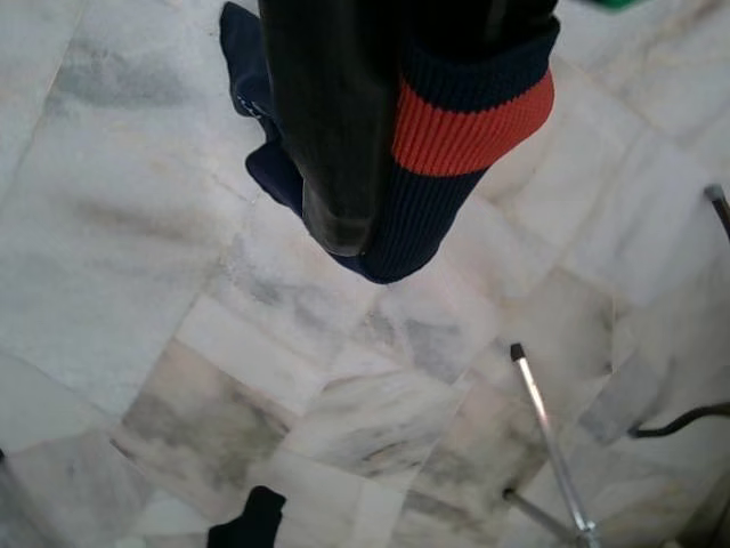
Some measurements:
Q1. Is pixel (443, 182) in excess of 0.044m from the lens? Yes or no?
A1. Yes

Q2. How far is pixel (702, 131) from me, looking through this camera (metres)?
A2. 0.800

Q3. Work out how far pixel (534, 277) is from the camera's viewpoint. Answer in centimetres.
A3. 85.7

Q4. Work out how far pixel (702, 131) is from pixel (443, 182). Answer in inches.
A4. 38.3

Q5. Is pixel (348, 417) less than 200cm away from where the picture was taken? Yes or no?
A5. Yes

